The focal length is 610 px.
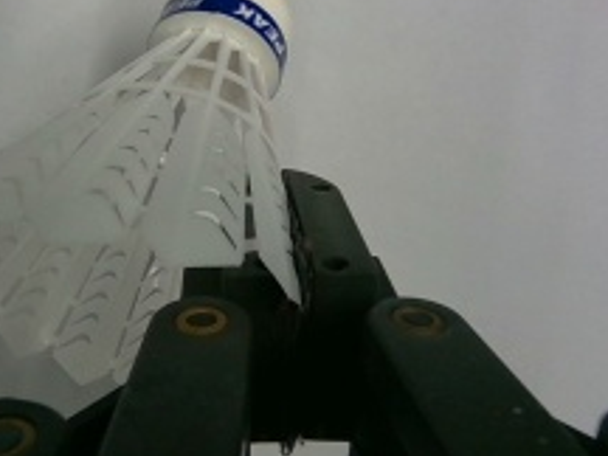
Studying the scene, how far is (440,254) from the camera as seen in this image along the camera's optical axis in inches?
6.61

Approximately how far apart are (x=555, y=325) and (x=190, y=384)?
0.141m

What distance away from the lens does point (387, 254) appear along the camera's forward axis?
6.40 inches

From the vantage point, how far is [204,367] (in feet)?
0.219

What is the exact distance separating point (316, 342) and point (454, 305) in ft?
0.308

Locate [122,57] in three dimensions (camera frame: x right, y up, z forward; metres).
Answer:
(-0.043, 0.041, 0.140)

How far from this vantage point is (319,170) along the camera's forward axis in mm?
156

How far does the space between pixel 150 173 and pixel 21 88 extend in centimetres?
6.4

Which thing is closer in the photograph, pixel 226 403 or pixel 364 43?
pixel 226 403

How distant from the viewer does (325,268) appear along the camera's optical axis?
0.085 meters

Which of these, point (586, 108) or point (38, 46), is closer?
point (38, 46)

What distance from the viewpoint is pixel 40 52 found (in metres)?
0.134

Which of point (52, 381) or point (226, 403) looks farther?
point (52, 381)

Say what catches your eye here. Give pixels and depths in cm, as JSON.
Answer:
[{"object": "white plastic shuttlecock", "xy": [164, 167], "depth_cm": 9.0}]

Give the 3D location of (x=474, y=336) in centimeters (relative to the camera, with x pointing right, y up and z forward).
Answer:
(2.0, -1.3, 7.6)

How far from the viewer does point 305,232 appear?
0.094 metres

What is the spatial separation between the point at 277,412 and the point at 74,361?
2.25 inches

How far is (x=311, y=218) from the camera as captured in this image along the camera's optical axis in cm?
9.9
